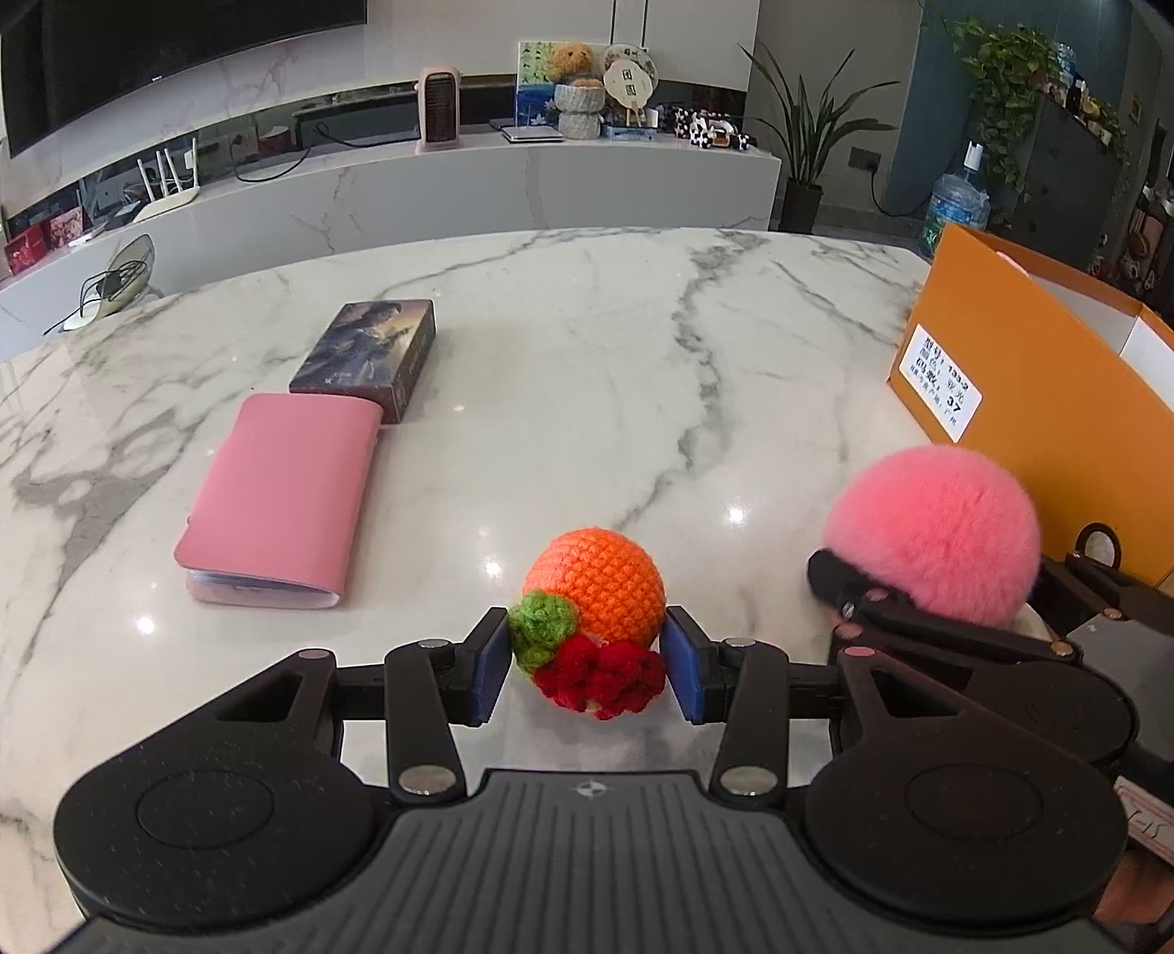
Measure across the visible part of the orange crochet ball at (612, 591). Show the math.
Real span ≈ 3.7 cm
Edges: (548, 547), (660, 624)
Span in the image = √((660 - 548)² + (624 - 547)²) = 136 px
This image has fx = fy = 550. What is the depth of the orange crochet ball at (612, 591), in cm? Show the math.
Distance = focal length · real span / span in the image = 550 · 3.7 / 136 = 15.0 cm
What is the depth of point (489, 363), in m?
0.296
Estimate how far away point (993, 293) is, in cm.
20.9
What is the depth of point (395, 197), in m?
1.195
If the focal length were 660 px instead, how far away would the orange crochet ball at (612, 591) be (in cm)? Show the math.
Distance = focal length · real span / span in the image = 660 · 3.7 / 136 = 18.0 cm
